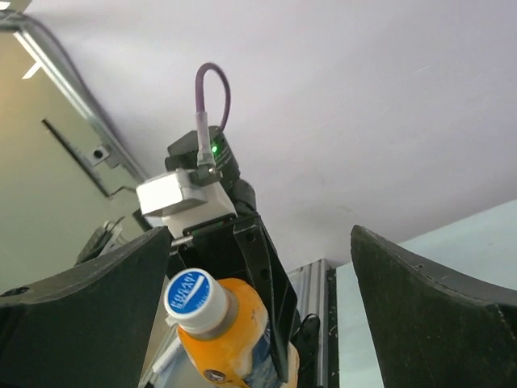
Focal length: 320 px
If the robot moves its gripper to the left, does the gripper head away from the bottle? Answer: nope
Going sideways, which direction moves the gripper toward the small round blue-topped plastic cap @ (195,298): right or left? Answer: left
